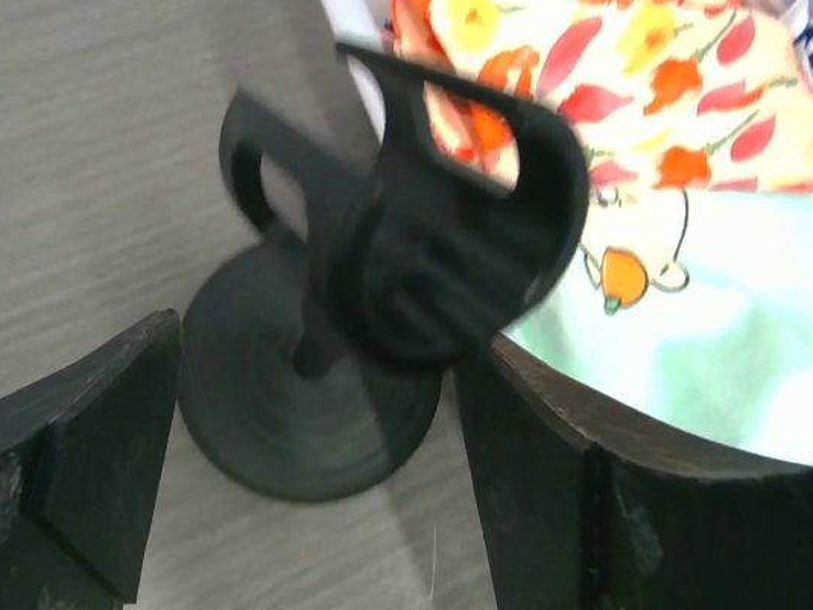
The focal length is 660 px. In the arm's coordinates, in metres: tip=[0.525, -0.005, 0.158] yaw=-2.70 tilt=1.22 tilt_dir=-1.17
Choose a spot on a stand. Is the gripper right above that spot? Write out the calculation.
Stand: pixel (374, 314)
Going straight down, the gripper lands at: (314, 332)
Gap right in the image ~ 0.003 m
Gap up in the image ~ -0.009 m, ignoring height (the point only appears above the landing spot because of the viewpoint)
Image right, in the arm's axes = (cos(yaw), sin(yaw)) = (cos(-2.70), sin(-2.70)) = (-0.904, -0.427)
Image up, in the arm's axes = (-sin(yaw), cos(yaw)) = (0.427, -0.904)
Move = gap right * image right + gap up * image up = 0.003 * (-0.904, -0.427) + (-0.009) * (0.427, -0.904) = (-0.007, 0.007) m
Goal = tip + move = (0.525, -0.005) + (-0.007, 0.007) = (0.518, 0.002) m
Distance to move = sqrt((-0.007)**2 + 0.007**2) = 0.010 m
Lined up (within 0.02 m)? 0.010 < 0.02, so yes
